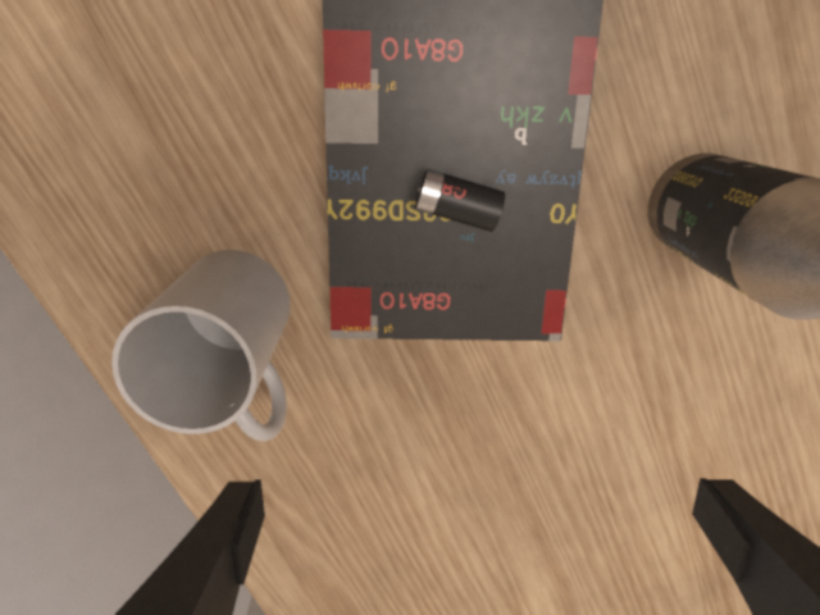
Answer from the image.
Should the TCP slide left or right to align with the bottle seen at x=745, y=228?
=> right
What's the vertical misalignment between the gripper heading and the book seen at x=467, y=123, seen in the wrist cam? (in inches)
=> 1.6 inches up
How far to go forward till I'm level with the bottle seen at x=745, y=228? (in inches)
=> 7.6 inches
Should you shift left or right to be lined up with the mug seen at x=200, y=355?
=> left
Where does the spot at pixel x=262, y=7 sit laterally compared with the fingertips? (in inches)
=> 3.8 inches to the left
